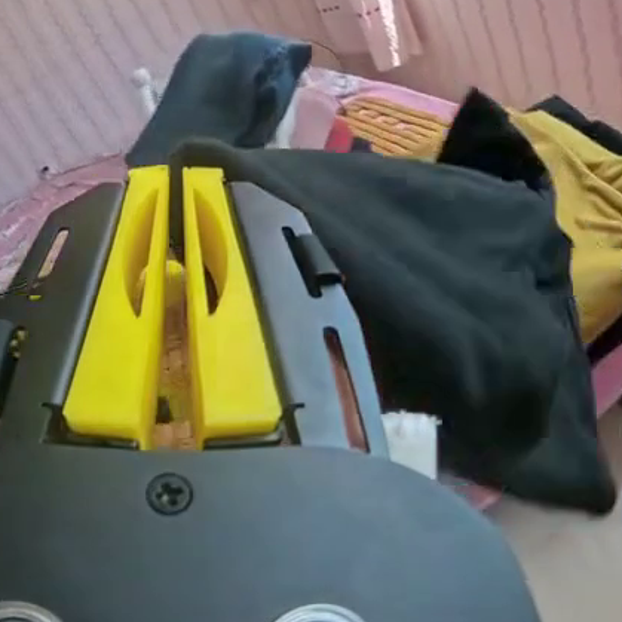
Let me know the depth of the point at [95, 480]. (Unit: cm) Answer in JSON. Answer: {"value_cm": 5.0}
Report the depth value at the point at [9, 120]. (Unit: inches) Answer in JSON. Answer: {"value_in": 62.1}
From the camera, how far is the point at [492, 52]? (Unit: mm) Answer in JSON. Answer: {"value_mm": 1285}
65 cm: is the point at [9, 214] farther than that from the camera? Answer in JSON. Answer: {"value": true}
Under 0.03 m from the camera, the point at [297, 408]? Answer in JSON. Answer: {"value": false}
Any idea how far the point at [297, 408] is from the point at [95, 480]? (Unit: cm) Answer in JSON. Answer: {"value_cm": 3.2}
